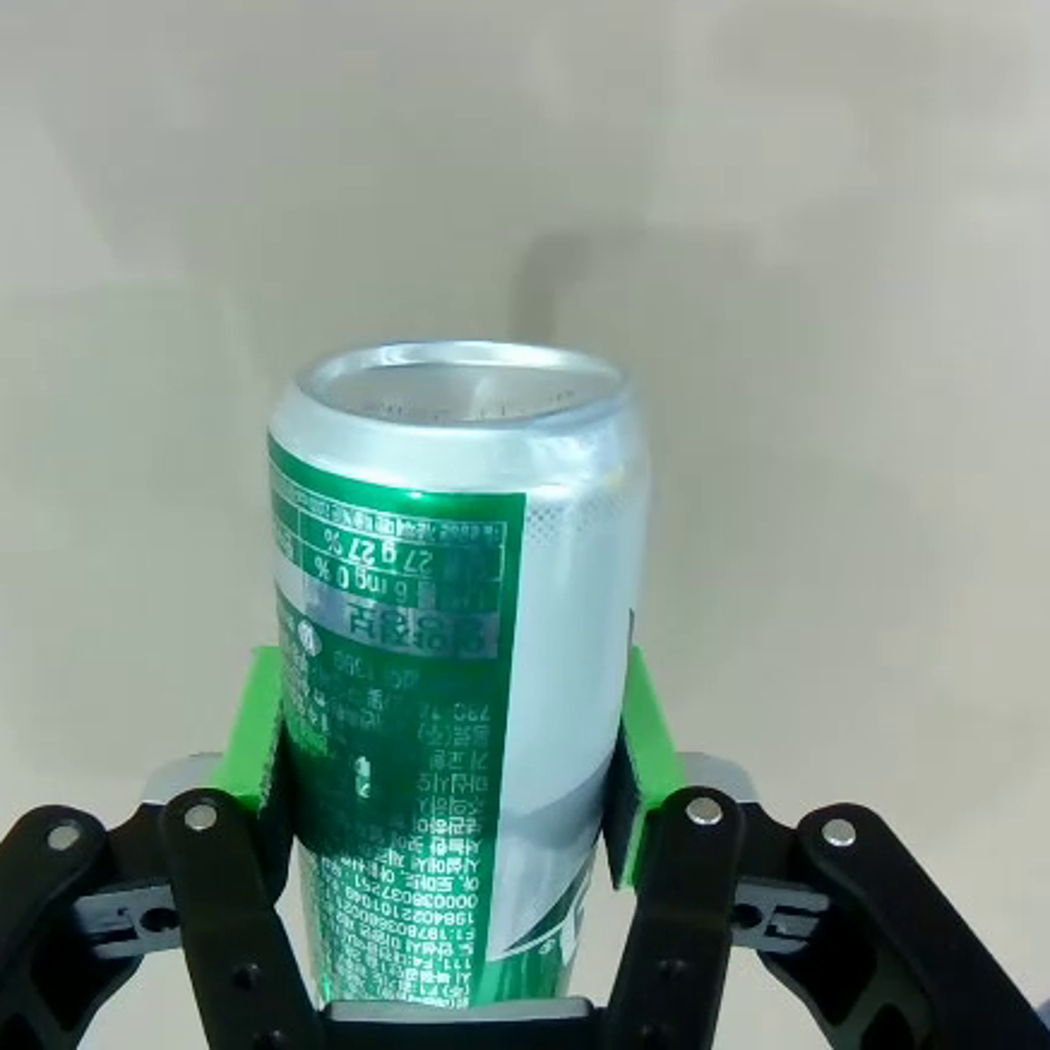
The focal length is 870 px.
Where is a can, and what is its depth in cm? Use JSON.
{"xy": [462, 484], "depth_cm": 9.4}
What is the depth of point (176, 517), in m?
0.207
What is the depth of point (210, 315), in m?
0.192
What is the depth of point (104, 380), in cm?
19.5
